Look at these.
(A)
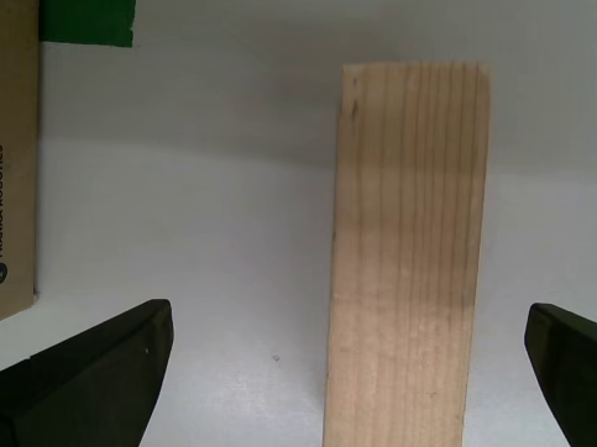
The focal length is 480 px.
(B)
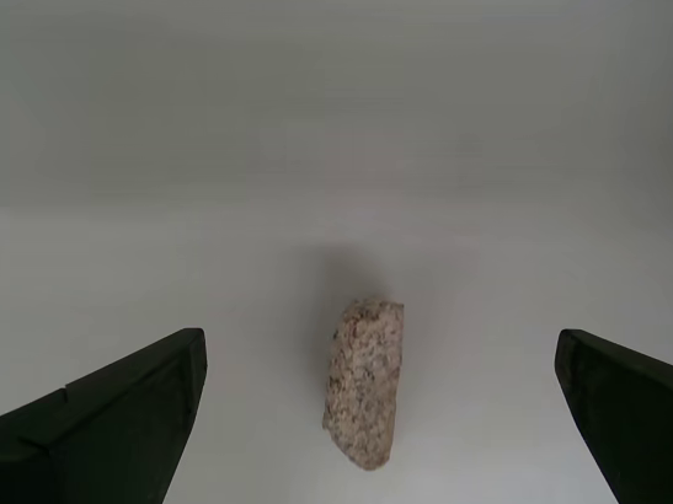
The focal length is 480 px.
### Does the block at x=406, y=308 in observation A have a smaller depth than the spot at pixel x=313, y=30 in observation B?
Yes

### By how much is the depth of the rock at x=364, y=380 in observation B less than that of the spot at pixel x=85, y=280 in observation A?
52 mm

